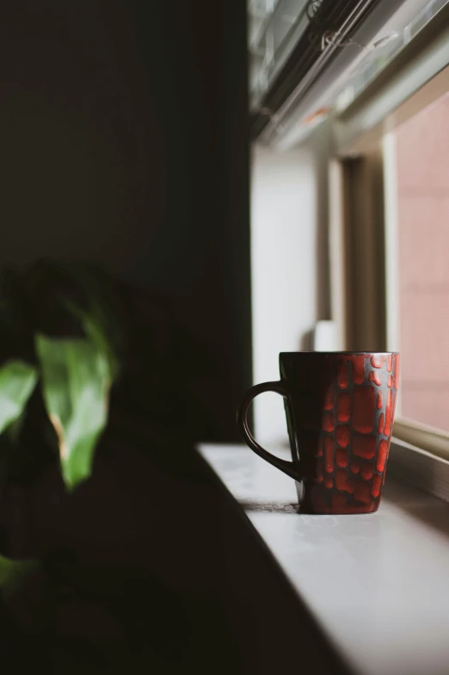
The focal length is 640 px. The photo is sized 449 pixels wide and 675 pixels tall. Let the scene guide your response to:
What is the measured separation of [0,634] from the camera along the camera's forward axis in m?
0.85

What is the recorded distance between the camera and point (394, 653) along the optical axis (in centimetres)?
28

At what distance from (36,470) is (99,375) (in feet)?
0.92

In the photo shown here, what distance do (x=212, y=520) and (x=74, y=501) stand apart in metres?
0.27

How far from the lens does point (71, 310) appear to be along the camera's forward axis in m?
0.84

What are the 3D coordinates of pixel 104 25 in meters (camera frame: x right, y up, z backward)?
(-0.24, 0.63, -1.30)

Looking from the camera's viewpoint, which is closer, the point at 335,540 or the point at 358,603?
the point at 358,603

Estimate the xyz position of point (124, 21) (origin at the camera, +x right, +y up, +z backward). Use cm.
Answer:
(-20, 64, -130)

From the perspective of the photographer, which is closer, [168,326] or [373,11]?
[373,11]

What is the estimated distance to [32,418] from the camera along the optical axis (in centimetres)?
92

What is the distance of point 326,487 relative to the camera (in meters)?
0.46

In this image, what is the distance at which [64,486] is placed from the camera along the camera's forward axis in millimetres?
1228

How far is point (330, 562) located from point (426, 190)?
0.45m

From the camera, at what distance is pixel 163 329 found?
1.23m

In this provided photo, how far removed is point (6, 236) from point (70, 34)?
16.9 inches

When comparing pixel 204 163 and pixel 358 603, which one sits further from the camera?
pixel 204 163

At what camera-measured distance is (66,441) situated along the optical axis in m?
0.68

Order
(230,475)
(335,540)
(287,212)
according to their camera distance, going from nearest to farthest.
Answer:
1. (335,540)
2. (230,475)
3. (287,212)

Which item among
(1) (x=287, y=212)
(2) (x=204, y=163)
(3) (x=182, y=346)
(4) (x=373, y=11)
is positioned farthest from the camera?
(2) (x=204, y=163)

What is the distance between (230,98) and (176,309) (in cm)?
41

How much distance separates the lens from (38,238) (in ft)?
4.19

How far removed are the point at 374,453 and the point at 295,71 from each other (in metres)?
0.42

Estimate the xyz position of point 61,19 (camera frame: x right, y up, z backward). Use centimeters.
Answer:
(-33, 64, -130)
